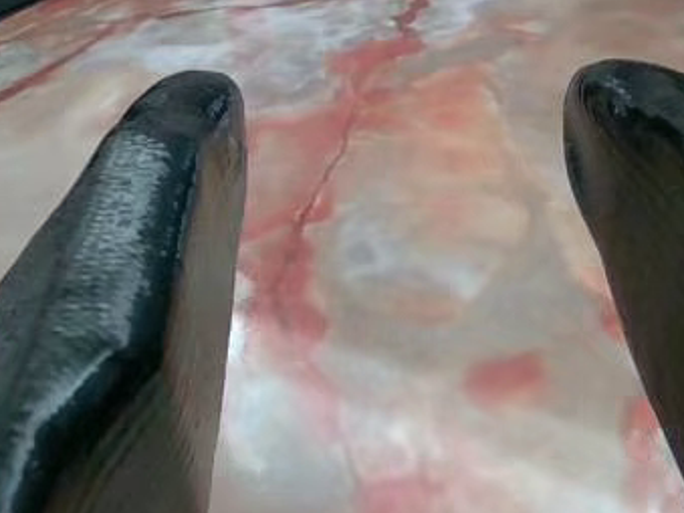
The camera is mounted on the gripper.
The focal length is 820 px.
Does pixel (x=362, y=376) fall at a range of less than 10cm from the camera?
no

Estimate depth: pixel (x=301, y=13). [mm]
It's about 534mm away.

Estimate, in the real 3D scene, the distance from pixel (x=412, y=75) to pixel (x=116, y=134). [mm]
Looks like 366mm.

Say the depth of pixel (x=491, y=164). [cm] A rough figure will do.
Roughly 34cm from the viewpoint.

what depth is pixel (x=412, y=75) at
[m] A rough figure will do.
Roughly 0.43m.

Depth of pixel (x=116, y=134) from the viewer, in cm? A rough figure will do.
Approximately 7cm.

